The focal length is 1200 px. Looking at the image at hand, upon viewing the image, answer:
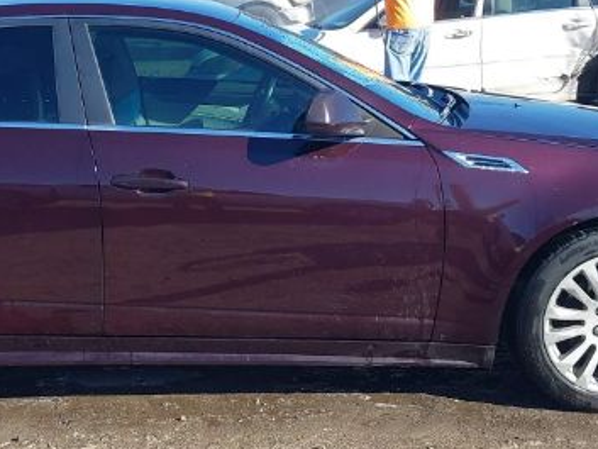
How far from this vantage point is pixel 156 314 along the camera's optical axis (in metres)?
4.42

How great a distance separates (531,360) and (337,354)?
70cm

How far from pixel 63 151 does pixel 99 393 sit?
3.47 ft

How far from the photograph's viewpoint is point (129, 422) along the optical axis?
4.53 metres

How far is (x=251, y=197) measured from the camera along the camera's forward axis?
433 cm

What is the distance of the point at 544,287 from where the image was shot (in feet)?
14.7

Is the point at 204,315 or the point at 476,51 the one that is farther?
the point at 476,51

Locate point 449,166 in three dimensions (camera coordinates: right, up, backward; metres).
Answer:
(0.54, 0.21, -4.43)

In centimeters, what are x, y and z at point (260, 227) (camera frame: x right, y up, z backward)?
(-14, -1, -435)

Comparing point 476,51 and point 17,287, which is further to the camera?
point 476,51

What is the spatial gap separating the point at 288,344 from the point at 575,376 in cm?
106

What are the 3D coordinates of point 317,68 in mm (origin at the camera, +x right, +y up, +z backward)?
(71, 591, -4555)

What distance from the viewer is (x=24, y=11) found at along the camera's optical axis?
4544 mm

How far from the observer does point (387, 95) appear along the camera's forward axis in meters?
4.64

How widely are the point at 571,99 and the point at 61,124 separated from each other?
290 inches

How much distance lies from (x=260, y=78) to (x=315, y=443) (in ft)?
4.43

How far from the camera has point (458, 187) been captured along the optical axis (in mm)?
4413

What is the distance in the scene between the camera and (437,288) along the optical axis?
4.45 meters

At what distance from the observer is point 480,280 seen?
4450 millimetres

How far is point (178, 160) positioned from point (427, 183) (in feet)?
2.96
